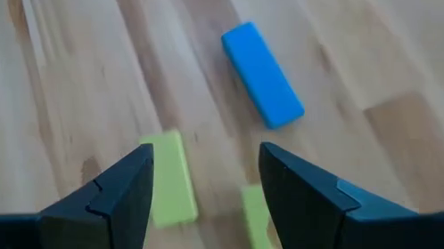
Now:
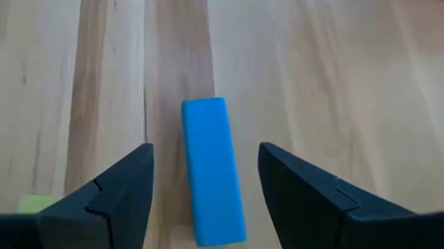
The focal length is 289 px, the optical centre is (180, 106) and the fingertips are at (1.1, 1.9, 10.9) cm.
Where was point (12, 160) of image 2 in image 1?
[120, 126]
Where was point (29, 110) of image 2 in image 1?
[115, 88]
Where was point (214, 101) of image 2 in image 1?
[245, 28]
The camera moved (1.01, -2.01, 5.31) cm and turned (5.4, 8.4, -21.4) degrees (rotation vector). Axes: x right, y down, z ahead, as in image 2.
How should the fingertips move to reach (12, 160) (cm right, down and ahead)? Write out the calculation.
Same point in image 1: (120, 126)
Lens distortion: small
Corrected for the turn = (120, 126) rotated by (-5.4, -8.4, 21.4) degrees = (66, 122)
Parallax in x = 66 − 12 = 54 px
Pixels from centre = 66 − 180 = -114 px
Depth = (focal length × move right − pixels from centre × move ahead) / parallax = (289 × 1.01 − (-114) × 5.31) / 54 = (291.89 − (-605.34)) / 54 = 897.23 / 54 = 16.6 cm
Right of the camera = (x − centre x) × depth / focal length = (12 − 180) × 16.6 / 289 = -9.6 cm
Down from the camera = (y − centre y) × depth / focal length = (160 − 106) × 16.6 / 289 = 3.1 cm
Offset = (right, down, depth) − fingertips = (-9.6, 3.1, 16.6) − (1.1, 1.9, 10.9) = (-10.7, 1.2, 5.7) cm
Is that point where the fingertips would close? no
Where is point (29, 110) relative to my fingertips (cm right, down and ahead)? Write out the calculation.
Same point in image 1: (115, 88)
Lens distortion: small
Corrected for the turn = (115, 88) rotated by (-5.4, -8.4, 21.4) degrees = (77, 83)
Parallax in x = 77 − 29 = 48 px
Pixels from centre = 77 − 180 = -103 px
Depth = (focal length × move right − pixels from centre × move ahead) / parallax = (289 × 1.01 − (-103) × 5.31) / 48 = (291.89 − (-546.93)) / 48 = 838.82 / 48 = 17.5 cm
Right of the camera = (x − centre x) × depth / focal length = (29 − 180) × 17.5 / 289 = -9.1 cm
Down from the camera = (y − centre y) × depth / focal length = (110 − 106) × 17.5 / 289 = 0.2 cm
Offset = (right, down, depth) − fingertips = (-9.1, 0.2, 17.5) − (1.1, 1.9, 10.9) = (-10.2, -1.7, 6.6) cm
Is that point where the fingertips would close? no
